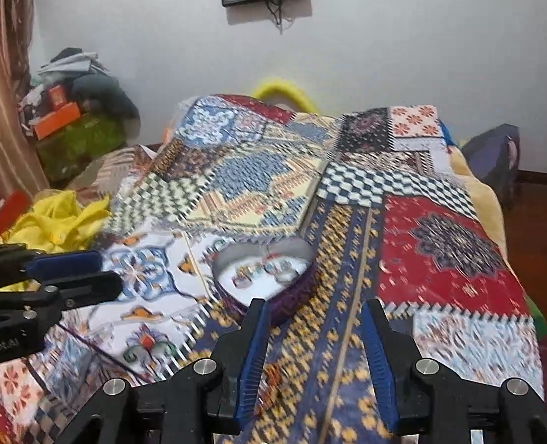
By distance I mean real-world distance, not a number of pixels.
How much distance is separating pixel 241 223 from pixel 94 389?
0.863ft

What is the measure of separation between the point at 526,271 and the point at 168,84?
201.3cm

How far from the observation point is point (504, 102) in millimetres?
1145

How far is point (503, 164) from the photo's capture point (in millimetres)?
1075

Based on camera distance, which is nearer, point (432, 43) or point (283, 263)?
point (283, 263)

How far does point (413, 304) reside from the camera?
23.6 centimetres

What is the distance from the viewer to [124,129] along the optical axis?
1.770 metres

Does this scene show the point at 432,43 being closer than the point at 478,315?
No

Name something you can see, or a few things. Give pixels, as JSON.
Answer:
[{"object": "red bracelet", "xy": [272, 385]}]

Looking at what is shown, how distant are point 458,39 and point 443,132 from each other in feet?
2.799

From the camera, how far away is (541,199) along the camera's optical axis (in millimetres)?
1221

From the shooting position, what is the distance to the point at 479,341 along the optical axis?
0.194 m

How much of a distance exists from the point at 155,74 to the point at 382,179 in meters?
1.595

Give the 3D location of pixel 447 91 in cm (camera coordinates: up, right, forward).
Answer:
(65.7, 82.9, 122.2)

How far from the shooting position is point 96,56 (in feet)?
4.640

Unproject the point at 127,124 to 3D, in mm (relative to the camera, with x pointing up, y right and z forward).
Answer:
(627, -957, 1761)

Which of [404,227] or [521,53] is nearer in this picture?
[404,227]

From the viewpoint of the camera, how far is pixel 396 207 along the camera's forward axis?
1.209 ft
